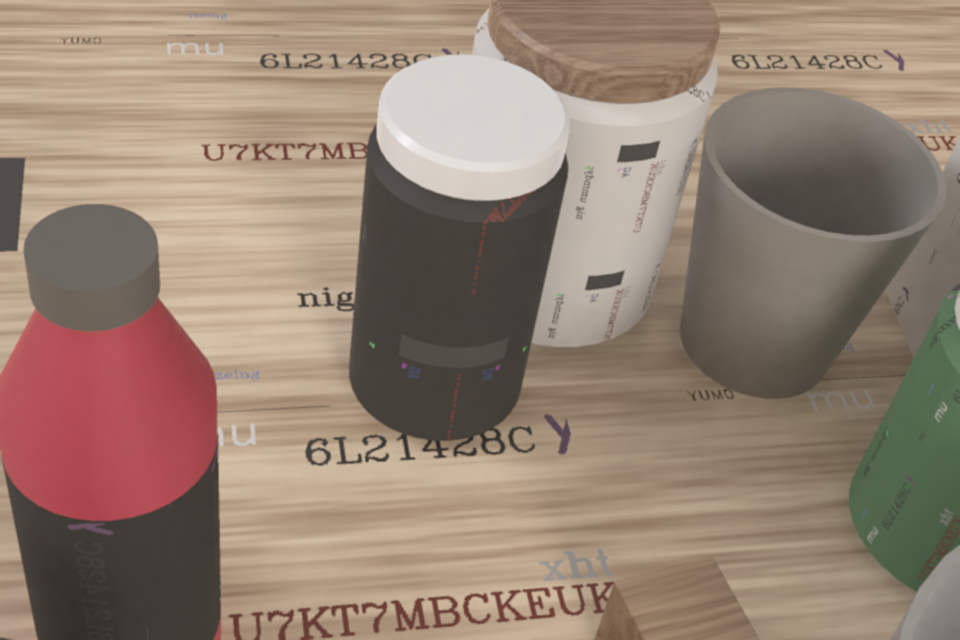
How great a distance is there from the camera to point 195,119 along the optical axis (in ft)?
2.032

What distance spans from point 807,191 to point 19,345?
13.18 inches

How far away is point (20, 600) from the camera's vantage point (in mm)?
432

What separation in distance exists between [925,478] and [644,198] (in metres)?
0.138

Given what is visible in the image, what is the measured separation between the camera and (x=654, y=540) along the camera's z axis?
481 millimetres

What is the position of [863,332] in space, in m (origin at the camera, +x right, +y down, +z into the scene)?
(0.164, 0.005, 0.573)

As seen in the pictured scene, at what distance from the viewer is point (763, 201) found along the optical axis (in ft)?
1.809

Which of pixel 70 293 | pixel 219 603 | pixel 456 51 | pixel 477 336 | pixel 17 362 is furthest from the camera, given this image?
pixel 456 51

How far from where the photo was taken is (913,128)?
68.8 cm

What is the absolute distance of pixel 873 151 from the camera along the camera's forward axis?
52.4cm

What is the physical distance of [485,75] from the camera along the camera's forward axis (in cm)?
44.1

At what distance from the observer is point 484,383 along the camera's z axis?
47.6 centimetres

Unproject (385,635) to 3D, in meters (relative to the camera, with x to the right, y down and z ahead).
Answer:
(-0.031, 0.103, 0.439)

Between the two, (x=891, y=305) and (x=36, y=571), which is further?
(x=891, y=305)

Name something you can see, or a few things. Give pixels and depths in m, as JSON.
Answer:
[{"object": "cup", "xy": [785, 272], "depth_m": 0.479}, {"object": "bottle", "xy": [110, 440], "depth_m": 0.323}]

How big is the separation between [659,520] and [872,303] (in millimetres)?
116

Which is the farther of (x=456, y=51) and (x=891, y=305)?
(x=456, y=51)

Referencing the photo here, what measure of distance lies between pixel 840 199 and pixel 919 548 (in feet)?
0.495
